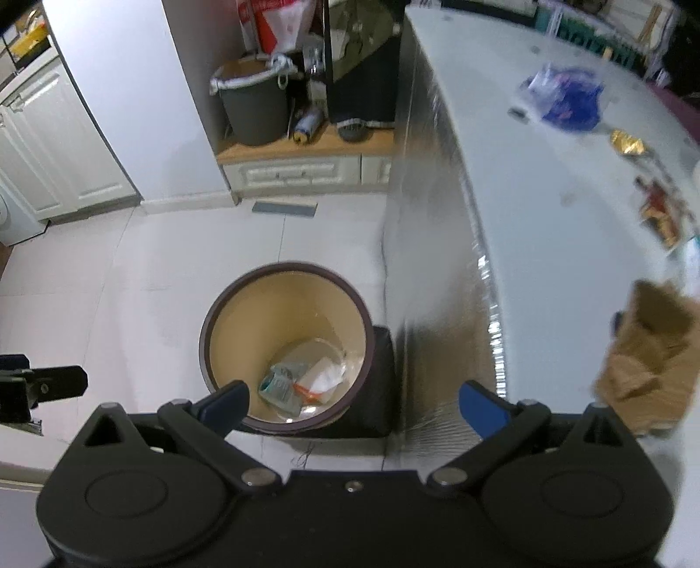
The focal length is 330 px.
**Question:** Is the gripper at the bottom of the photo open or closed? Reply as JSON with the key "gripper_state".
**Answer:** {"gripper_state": "open"}

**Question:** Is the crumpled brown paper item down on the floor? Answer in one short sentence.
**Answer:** No, it is on the white tabletop.

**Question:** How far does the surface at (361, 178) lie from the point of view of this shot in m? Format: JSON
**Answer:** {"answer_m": 1.118}

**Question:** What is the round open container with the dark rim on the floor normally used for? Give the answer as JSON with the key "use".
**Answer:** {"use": "holding trash"}

